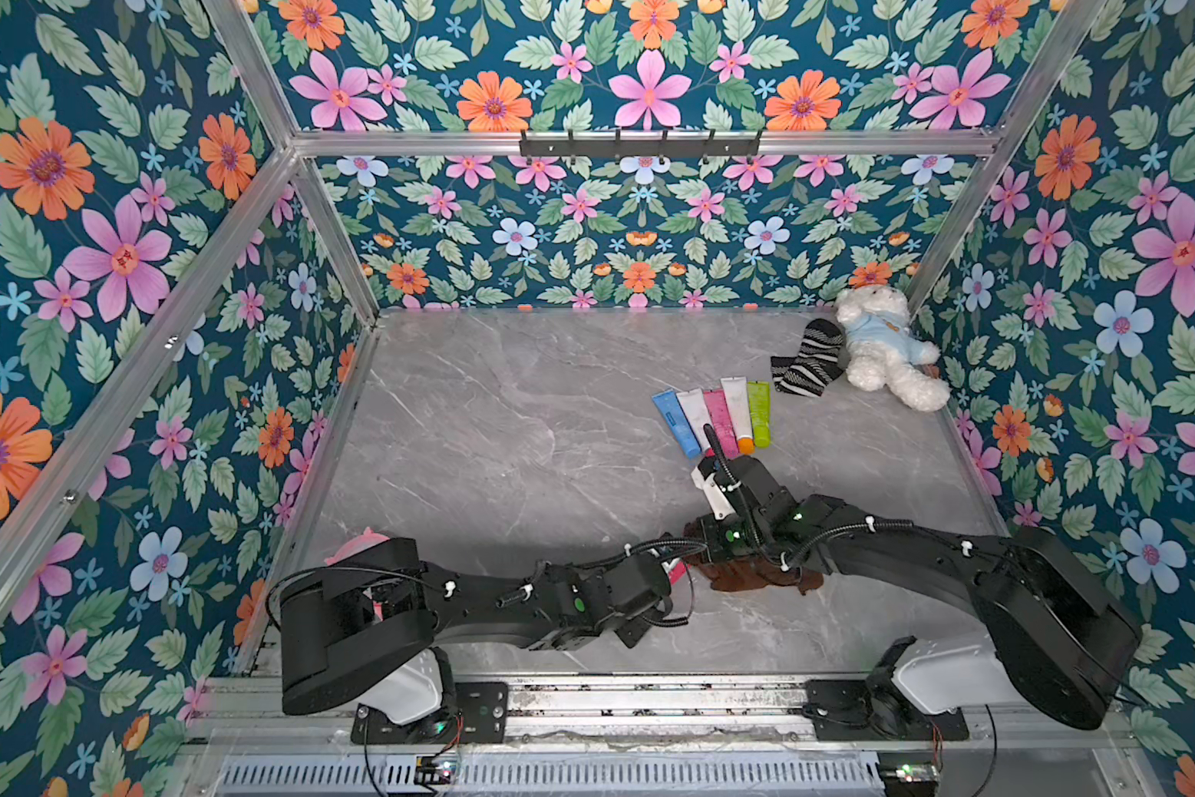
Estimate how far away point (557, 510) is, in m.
0.938
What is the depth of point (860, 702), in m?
0.752
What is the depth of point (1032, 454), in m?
0.913
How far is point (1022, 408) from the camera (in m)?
0.932
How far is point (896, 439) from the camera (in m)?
1.023
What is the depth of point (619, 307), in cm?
125.9
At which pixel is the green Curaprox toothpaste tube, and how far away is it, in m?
(760, 391), 1.080 m
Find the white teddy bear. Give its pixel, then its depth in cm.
(884, 354), 104.4 cm
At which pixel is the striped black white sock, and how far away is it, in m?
(823, 355), 1.119 m
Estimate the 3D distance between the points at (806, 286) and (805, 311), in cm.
7.2
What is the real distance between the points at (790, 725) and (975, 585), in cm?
41.3
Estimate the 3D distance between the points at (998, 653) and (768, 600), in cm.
42.2
